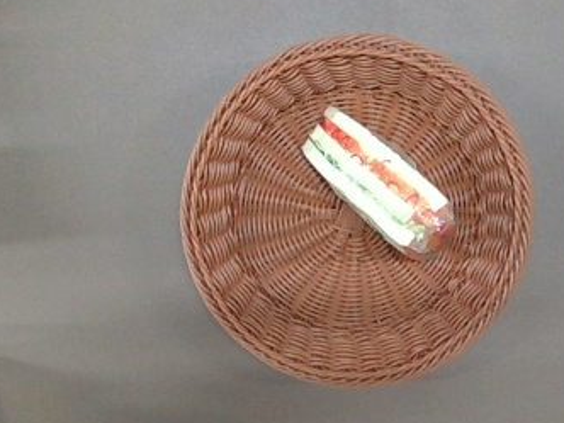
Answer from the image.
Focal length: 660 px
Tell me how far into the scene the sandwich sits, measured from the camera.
499 mm.
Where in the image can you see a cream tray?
I don't see a cream tray.
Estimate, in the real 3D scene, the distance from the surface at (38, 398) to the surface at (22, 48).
328 mm.
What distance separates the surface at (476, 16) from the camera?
583 mm.
